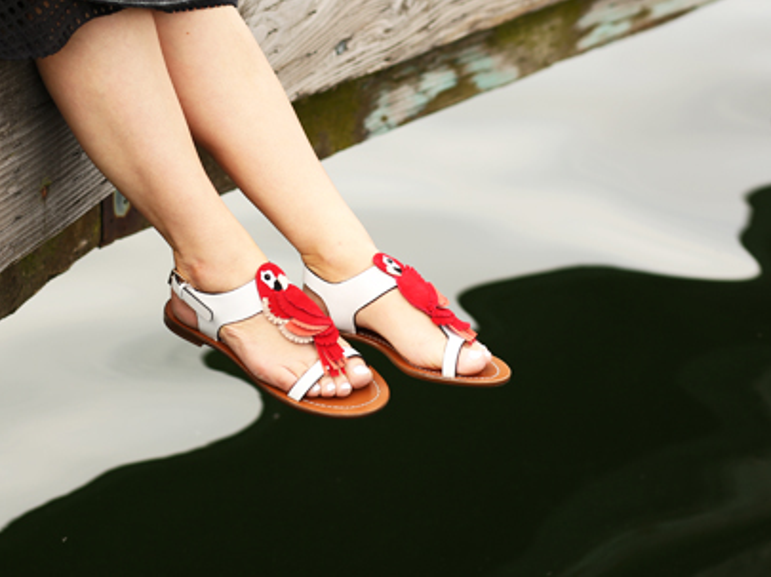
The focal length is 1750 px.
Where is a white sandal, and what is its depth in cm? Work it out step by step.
Position in the image: (292, 330)
Edges: (172, 275), (385, 402)
Apparent span = sqrt((385 - 172)**2 + (402 - 275)**2) = 248 px
Actual span ~ 22.9 cm
Depth = focal length * actual span / apparent span = 1750 * 22.9 / 248 = 161.6 cm
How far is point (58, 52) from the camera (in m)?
1.507
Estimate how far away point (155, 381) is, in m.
1.939
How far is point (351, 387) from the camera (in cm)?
161.3
